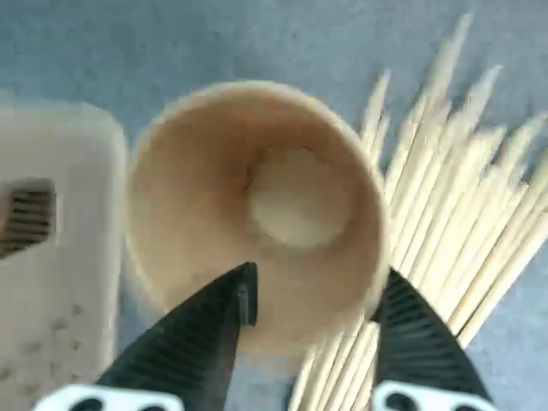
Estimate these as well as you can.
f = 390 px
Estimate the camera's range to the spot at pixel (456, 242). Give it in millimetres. The camera is 192 millimetres from the spot at pixel (456, 242).
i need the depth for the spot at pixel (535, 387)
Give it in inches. Roughly 8 inches from the viewpoint.
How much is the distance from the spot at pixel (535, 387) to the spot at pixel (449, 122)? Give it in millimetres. Best guess: 153 millimetres.
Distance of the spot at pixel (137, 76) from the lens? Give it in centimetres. 19 centimetres or so.
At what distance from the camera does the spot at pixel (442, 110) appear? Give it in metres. Looks like 0.19 metres.
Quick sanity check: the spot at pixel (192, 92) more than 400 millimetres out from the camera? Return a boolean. False
